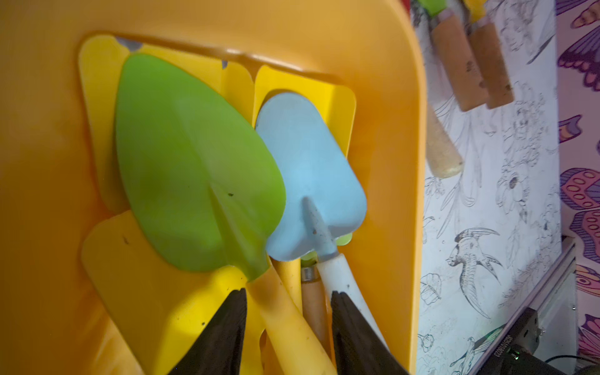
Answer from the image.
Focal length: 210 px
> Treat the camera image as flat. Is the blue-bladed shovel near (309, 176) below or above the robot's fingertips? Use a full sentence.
The blue-bladed shovel near (309, 176) appears above the robot's fingertips in the camera image.
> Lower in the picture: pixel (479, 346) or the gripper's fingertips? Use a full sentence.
Pixel (479, 346) is lower in the picture.
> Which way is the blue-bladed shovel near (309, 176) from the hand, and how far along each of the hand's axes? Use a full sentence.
For the tool tip to get to the blue-bladed shovel near (309, 176), move it 0.011 m right, 0.035 m up and 0.052 m forward.
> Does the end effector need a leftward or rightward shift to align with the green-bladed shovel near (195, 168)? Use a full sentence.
Relative to the gripper, the green-bladed shovel near (195, 168) is on the left.
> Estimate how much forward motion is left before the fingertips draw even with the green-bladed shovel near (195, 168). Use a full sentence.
In the gripper's forward direction, the gap from the tips to the green-bladed shovel near (195, 168) measures 0.032 m.
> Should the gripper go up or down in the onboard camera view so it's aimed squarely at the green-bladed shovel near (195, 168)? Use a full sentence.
To face the green-bladed shovel near (195, 168) head-on, the arm should shift in its camera frame up.
